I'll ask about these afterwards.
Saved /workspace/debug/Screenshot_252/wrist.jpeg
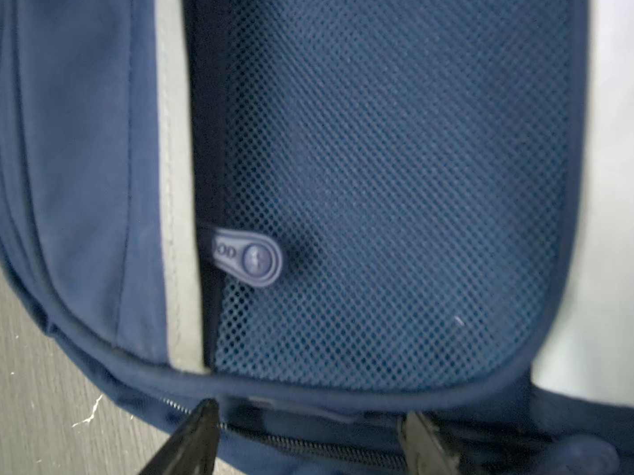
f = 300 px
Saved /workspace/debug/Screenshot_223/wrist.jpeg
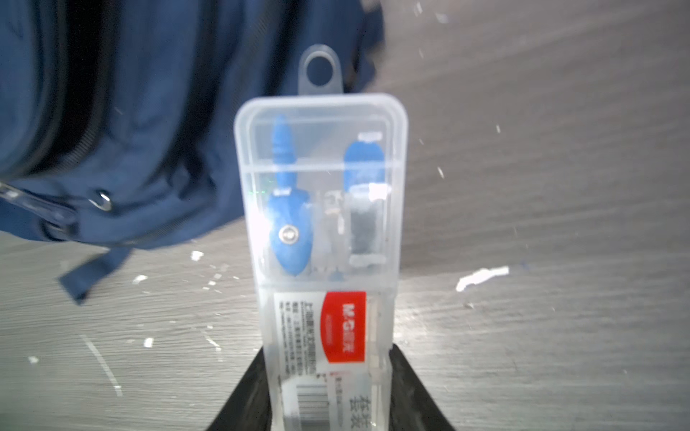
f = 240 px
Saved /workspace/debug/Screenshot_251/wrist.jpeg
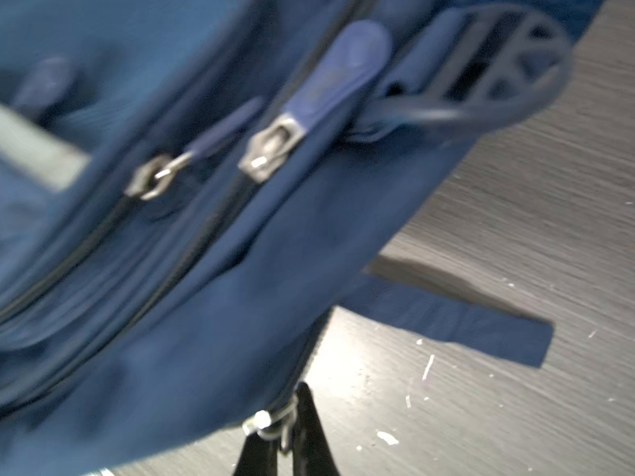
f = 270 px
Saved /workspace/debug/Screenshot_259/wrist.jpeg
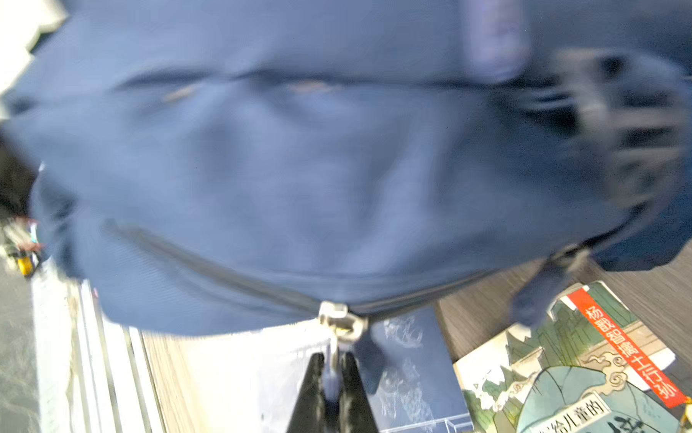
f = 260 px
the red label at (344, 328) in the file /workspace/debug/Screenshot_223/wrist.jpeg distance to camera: 7.1cm
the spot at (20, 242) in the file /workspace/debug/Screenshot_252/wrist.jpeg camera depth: 8.4cm
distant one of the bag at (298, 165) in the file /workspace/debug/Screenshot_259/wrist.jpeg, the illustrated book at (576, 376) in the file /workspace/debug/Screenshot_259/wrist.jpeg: the illustrated book
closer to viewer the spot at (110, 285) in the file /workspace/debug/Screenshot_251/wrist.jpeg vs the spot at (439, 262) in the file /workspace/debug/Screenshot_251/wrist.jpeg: the spot at (110, 285) in the file /workspace/debug/Screenshot_251/wrist.jpeg
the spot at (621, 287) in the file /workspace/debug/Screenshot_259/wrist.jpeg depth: 24.9cm
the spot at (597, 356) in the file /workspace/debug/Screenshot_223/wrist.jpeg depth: 14.4cm
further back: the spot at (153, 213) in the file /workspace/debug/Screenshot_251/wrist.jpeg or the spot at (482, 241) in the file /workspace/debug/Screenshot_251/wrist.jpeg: the spot at (482, 241) in the file /workspace/debug/Screenshot_251/wrist.jpeg
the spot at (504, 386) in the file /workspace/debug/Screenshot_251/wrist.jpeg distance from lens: 17.2cm
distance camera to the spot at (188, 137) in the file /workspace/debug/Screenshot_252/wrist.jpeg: 7.1cm
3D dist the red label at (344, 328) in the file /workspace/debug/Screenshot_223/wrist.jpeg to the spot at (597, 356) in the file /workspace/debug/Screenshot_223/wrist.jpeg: 17.8cm
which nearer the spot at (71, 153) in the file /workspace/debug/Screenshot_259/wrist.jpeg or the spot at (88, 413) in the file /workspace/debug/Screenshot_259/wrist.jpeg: the spot at (71, 153) in the file /workspace/debug/Screenshot_259/wrist.jpeg
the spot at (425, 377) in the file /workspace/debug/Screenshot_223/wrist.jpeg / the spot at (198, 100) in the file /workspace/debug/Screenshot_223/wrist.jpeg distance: 22.9cm
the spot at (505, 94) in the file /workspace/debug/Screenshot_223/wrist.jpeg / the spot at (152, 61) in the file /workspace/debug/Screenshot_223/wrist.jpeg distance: 21.1cm
